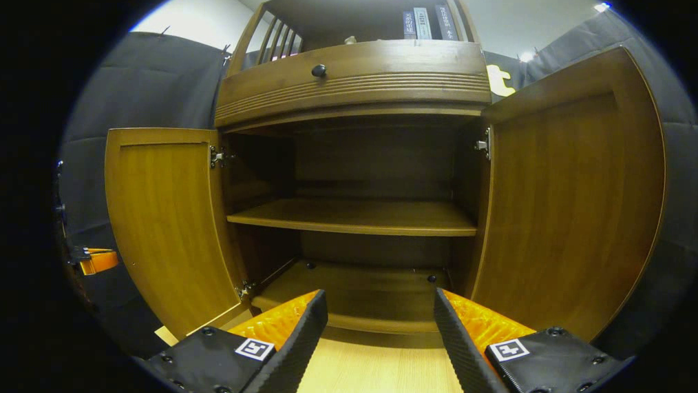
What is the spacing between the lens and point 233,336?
6.9cm

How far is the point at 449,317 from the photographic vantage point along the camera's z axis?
0.096m

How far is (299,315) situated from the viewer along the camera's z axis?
109 millimetres

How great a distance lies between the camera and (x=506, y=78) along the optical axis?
0.747m

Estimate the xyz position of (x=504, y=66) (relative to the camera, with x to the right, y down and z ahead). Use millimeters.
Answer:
(770, -796, 744)

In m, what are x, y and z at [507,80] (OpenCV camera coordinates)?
(0.764, -0.686, 0.748)

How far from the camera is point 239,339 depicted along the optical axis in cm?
6.7

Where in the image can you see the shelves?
(354, 215)

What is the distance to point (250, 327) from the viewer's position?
89mm

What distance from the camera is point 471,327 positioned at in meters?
0.078

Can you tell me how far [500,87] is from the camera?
76.0 cm
